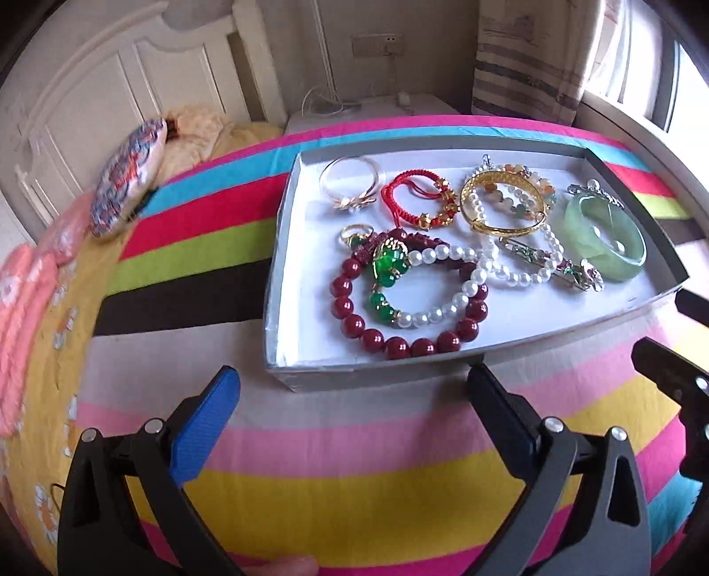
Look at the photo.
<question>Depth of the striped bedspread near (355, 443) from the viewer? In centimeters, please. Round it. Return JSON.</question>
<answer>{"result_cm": 11}</answer>
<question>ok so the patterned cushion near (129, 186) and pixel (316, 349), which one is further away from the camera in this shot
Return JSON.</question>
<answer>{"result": "patterned cushion near (129, 186)"}</answer>
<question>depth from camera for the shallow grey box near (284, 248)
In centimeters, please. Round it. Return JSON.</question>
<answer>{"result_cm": 14}</answer>
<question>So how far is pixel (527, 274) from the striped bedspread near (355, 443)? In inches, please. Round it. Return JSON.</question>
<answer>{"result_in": 5}</answer>
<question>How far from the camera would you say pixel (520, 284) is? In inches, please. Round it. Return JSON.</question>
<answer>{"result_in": 5}</answer>
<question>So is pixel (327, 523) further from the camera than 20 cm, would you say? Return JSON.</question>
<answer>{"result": false}</answer>
